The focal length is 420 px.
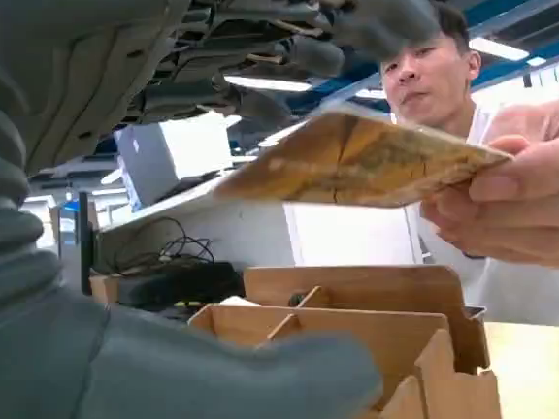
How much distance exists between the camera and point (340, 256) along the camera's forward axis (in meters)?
0.486

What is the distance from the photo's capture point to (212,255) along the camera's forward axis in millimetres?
957

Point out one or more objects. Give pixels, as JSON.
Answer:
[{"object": "card", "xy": [359, 162]}]

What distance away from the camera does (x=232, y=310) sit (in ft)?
0.945

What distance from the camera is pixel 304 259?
0.456 meters

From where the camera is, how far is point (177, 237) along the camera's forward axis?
1074 mm
